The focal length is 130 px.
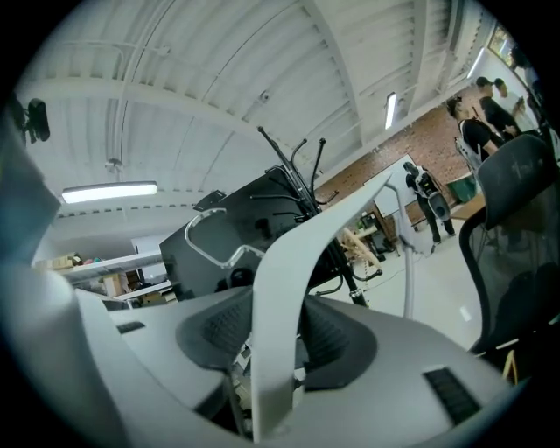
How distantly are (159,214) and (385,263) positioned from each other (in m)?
4.649

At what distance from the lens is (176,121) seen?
1.033 metres

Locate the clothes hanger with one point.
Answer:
(289,290)

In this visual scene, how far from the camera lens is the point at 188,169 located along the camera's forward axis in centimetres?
176.3

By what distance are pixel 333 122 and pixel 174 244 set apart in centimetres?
314.1

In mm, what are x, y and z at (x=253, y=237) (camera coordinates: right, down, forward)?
(-148, 88, 746)

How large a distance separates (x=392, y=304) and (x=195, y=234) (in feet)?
7.337

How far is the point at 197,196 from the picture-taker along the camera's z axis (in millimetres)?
2454

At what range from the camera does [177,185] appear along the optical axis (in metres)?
1.896

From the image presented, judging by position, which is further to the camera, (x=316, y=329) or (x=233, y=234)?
(x=233, y=234)

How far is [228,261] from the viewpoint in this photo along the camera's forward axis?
755 millimetres

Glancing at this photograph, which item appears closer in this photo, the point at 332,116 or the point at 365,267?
the point at 332,116

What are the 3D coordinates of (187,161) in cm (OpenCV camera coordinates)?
(-134.9, -89.7, 162.5)

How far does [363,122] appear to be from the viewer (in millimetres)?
2191

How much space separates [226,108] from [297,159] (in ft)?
6.133

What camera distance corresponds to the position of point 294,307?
0.085 m

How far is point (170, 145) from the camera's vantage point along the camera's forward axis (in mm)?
1250

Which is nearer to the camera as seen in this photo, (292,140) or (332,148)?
(292,140)
